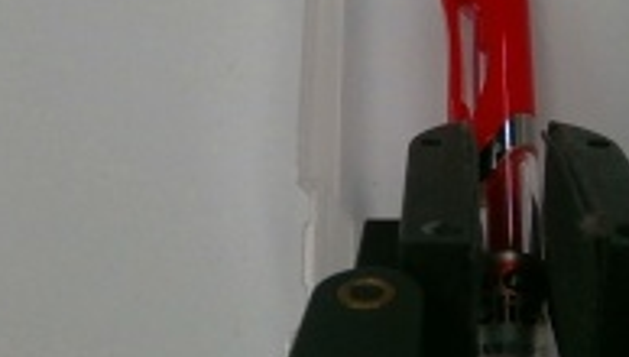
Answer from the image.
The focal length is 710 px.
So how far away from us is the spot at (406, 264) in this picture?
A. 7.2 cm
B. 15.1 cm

A.

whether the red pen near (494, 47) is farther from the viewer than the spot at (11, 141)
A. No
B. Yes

A.

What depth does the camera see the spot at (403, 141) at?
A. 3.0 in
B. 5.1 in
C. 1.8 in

B.

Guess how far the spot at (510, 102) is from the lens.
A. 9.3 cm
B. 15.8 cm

A.

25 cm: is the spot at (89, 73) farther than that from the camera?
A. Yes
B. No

B.

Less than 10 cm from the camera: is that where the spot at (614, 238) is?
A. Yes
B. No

A.

